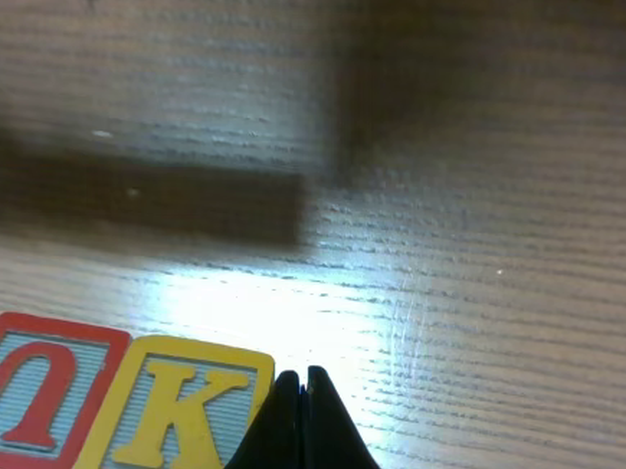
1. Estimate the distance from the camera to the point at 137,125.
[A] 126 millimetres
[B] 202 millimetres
[A]
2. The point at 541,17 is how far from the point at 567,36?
7 millimetres
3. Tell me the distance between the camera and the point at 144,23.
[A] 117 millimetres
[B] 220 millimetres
[A]
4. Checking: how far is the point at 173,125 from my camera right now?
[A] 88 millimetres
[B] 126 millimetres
[B]
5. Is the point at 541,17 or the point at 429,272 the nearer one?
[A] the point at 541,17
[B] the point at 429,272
[A]
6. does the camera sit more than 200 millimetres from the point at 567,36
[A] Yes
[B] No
[B]
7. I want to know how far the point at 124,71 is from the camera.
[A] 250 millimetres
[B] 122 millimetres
[B]
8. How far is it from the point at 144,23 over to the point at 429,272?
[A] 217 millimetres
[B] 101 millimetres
[B]
